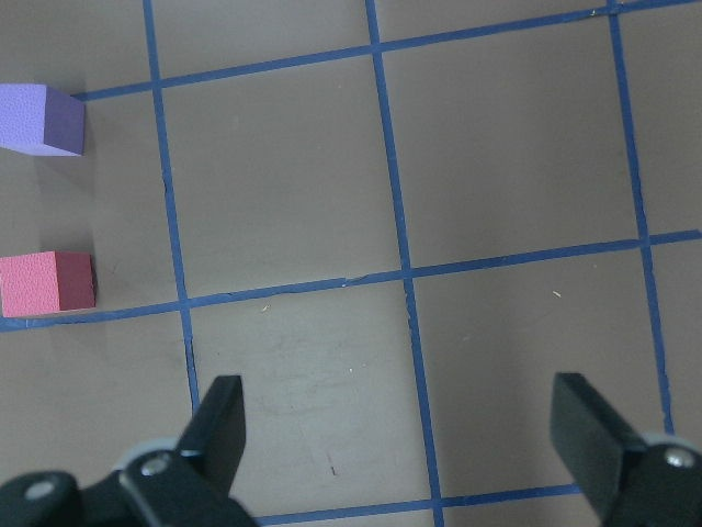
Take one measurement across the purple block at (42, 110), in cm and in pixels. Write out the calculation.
Real span ≈ 7.4 cm
Opposite edges: (42, 85), (42, 155)
Span in pixels = 155 - 85 = 70 px
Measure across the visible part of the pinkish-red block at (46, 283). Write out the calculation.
Real span ≈ 5.9 cm
Opposite edges: (43, 253), (49, 313)
Span in pixels = sqrt((49 - 43)^2 + (313 - 253)^2) = 60 px
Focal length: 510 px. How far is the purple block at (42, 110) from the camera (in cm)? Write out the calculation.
Distance = focal length * real span / span in pixels = 510 * 7.4 / 70 = 53.9 cm
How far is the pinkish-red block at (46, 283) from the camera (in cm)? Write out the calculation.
Distance = focal length * real span / span in pixels = 510 * 5.9 / 60 = 50.1 cm
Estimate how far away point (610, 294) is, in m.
0.515
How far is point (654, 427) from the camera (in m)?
0.510
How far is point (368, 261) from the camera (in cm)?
53.3
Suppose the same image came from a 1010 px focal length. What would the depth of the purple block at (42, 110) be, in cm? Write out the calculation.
Distance = focal length * real span / span in pixels = 1010 * 7.4 / 70 = 106.8 cm
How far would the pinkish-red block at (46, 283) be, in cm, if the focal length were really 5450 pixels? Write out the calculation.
Distance = focal length * real span / span in pixels = 5450 * 5.9 / 60 = 535.9 cm
